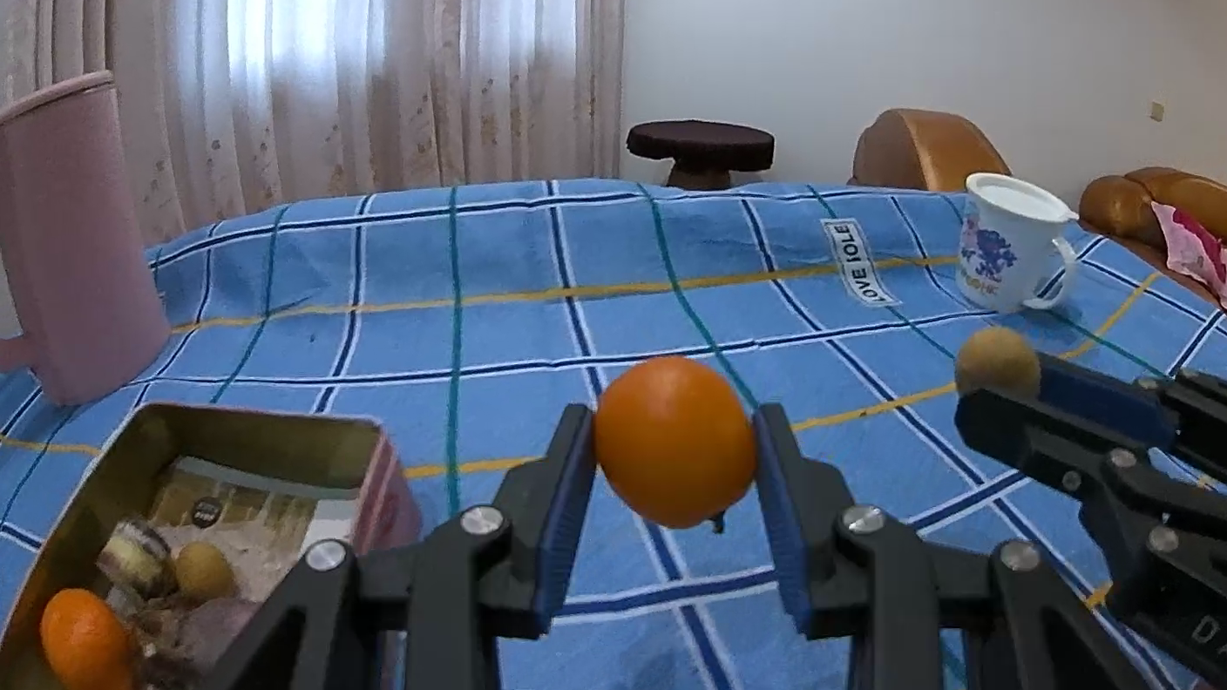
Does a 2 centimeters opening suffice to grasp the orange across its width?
No.
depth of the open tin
17.3 centimeters.
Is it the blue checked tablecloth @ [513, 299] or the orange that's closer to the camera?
The orange.
